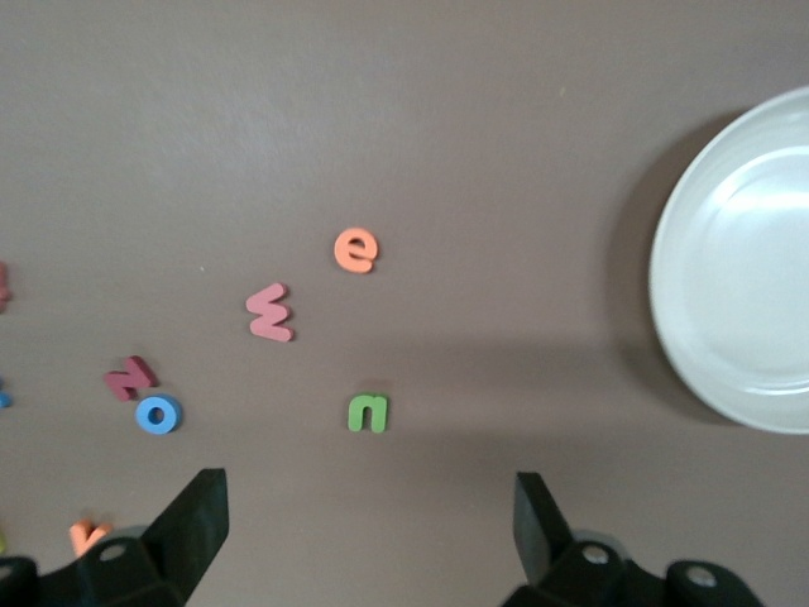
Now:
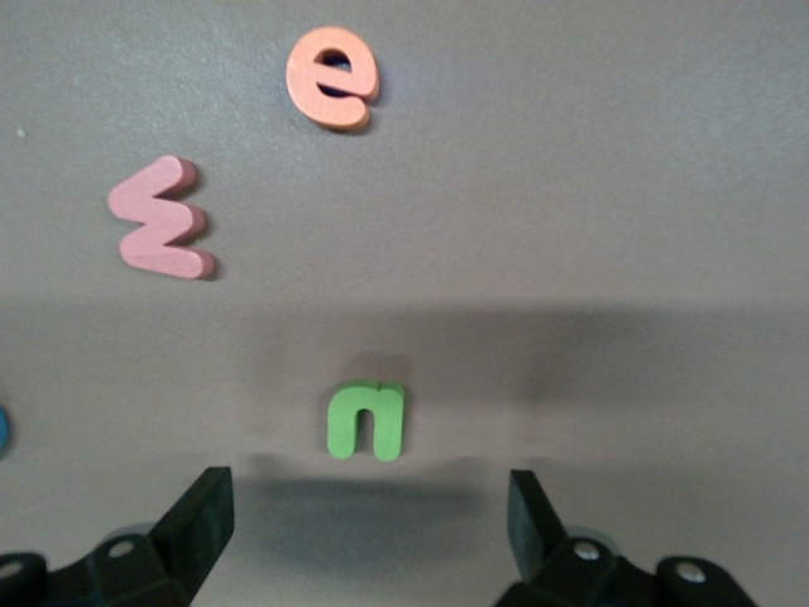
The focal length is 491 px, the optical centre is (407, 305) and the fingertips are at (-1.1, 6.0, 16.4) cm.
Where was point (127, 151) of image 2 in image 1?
[254, 278]
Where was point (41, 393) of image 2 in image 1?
[199, 396]
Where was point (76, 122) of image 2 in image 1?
[231, 264]
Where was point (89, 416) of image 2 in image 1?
[223, 408]
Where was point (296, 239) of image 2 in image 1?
[335, 322]
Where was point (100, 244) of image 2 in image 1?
[240, 324]
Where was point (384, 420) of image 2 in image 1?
[377, 412]
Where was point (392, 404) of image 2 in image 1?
[381, 404]
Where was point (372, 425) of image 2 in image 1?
[370, 415]
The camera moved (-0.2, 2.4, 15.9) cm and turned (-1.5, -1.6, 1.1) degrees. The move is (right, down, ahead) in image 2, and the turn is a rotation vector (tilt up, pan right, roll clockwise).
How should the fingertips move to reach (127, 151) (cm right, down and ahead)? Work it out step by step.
In image 1: (254, 278)
Lens distortion: small
Without the rotation = (254, 278) rotated by (1.5, 1.6, -1.1) degrees = (268, 268)
Shift in x = 268 - 127 = 141 px
Pixels from centre = 268 - 407 = -139 px
Depth = (focal length * move right - pixels from centre * move ahead) / shift = (491 * (-0.2) - (-139) * 15.9) / 141 = (-98.2 - (-2210.1)) / 141 = 2111.9 / 141 = 15.0 cm
Right of the camera: about -8.7 cm
Down from the camera: about -4.8 cm
From the fingertips = (right, down, depth) - fingertips = (-8.7, -4.8, 15.0) - (-1.1, 6.0, 16.4) = (-7.6, -10.8, -1.4) cm
Between the fingers? no
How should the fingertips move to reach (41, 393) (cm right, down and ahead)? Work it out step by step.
In image 1: (199, 396)
Lens distortion: small
Without the rotation = (199, 396) rotated by (1.5, 1.6, -1.1) degrees = (218, 386)
Shift in x = 218 - 41 = 177 px
Pixels from centre = 218 - 407 = -189 px
Depth = (focal length * move right - pixels from centre * move ahead) / shift = (491 * (-0.2) - (-189) * 15.9) / 177 = (-98.2 - (-3005.1)) / 177 = 2906.9 / 177 = 16.4 cm
Right of the camera: about -12.4 cm
Down from the camera: about 3.0 cm
From the fingertips = (right, down, depth) - fingertips = (-12.4, 3.0, 16.4) - (-1.1, 6.0, 16.4) = (-11.3, -3.0, 0.0) cm
Between the fingers? no
